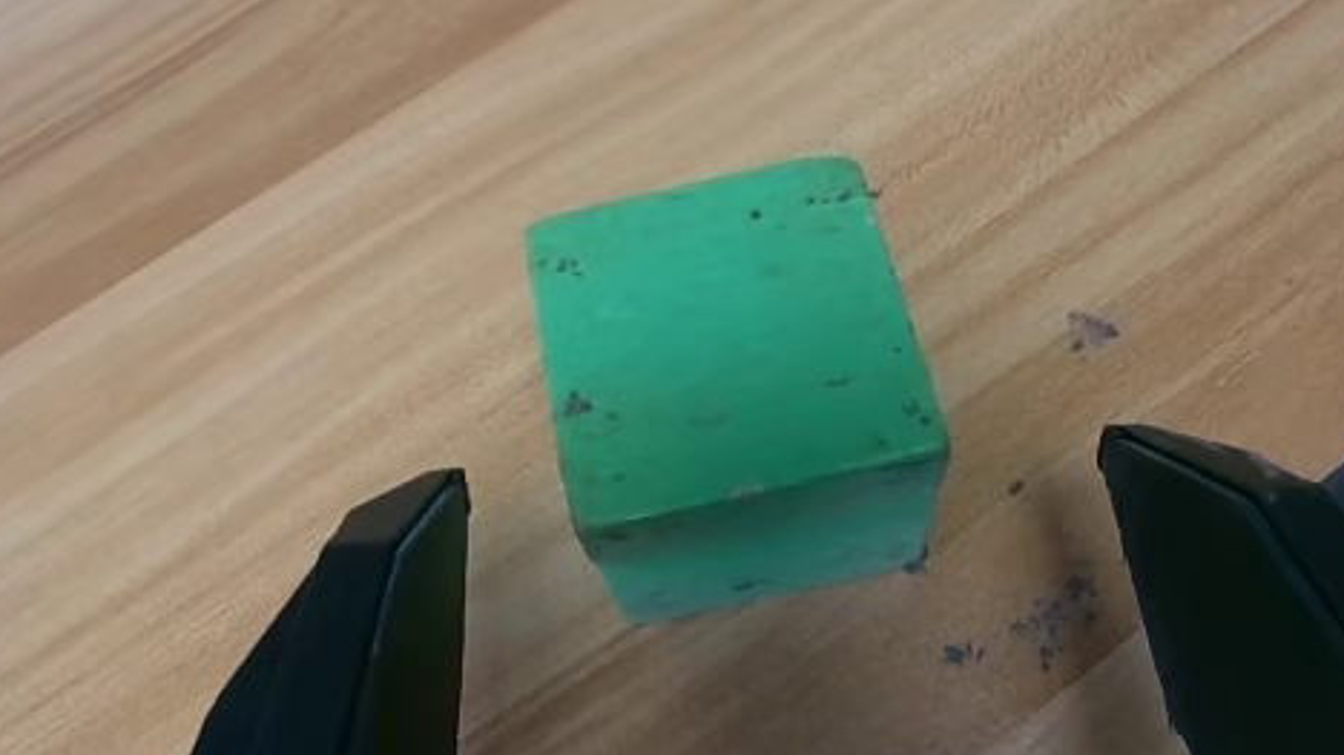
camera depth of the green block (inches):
5
